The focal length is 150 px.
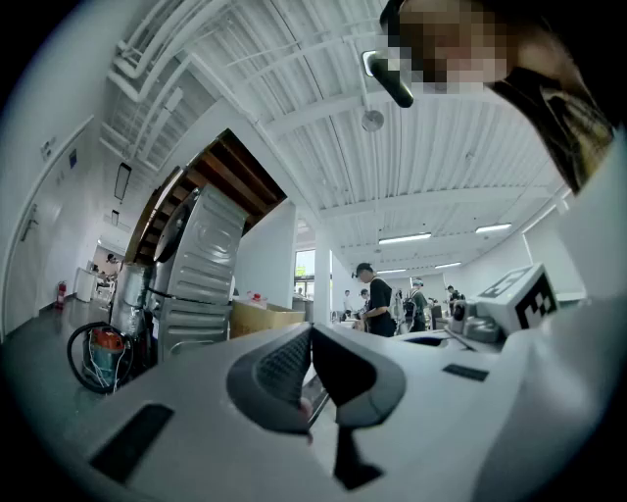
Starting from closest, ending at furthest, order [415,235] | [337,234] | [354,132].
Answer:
[354,132]
[415,235]
[337,234]

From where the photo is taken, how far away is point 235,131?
1.066 m

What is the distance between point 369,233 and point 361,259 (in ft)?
3.182

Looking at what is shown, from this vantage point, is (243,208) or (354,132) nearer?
(354,132)

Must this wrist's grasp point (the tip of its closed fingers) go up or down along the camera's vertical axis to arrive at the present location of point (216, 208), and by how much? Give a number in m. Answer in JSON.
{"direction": "up", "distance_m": 0.381}

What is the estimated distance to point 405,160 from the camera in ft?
5.050

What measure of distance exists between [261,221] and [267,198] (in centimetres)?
39.6

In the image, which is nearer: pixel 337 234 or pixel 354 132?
pixel 354 132

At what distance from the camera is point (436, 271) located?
11.809 feet

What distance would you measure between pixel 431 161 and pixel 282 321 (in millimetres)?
2572

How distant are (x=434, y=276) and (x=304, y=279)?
12.646 feet

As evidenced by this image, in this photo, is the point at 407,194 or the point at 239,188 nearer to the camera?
the point at 239,188

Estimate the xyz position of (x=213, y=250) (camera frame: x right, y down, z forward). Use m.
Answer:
(-0.710, -0.012, 0.928)

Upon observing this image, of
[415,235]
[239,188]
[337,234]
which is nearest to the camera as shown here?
[239,188]

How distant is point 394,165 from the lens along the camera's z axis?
164.0cm

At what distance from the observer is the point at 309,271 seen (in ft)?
11.682

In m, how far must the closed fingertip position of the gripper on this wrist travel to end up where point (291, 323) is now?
1.327

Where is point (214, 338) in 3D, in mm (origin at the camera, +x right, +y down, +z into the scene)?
(-688, 601, 823)

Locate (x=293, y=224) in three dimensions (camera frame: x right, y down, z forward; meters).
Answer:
(-0.283, -0.397, 2.046)

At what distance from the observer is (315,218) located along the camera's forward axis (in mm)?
2438

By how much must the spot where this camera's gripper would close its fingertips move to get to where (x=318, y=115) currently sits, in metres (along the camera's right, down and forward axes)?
(0.038, -1.225, 0.883)

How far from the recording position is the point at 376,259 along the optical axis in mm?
3985

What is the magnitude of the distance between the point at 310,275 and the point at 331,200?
1859 mm

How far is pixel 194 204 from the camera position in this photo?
816 mm

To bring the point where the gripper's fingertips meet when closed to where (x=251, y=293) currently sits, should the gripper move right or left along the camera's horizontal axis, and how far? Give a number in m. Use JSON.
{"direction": "left", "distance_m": 0.615}

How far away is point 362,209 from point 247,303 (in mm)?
2159

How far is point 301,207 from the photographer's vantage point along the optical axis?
2.188 meters
